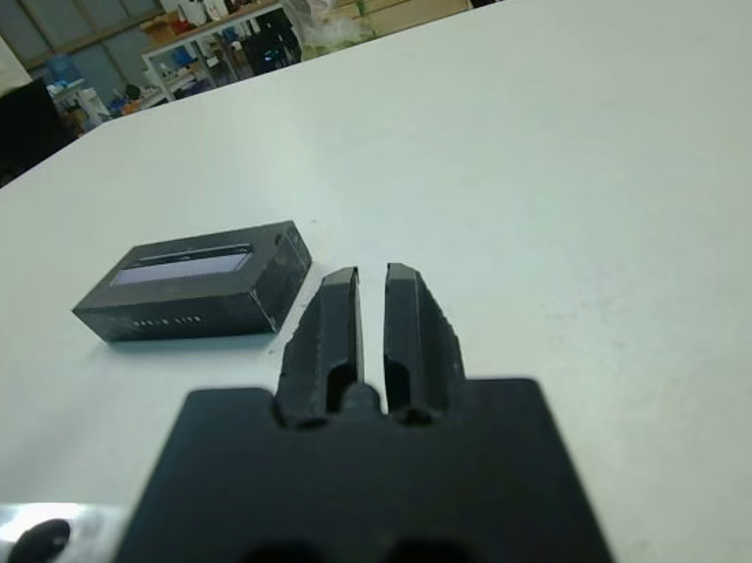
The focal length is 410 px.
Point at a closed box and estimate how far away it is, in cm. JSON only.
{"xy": [196, 281], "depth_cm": 19.2}
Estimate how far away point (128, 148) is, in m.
0.575
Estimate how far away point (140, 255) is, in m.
0.231
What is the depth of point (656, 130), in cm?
21.0
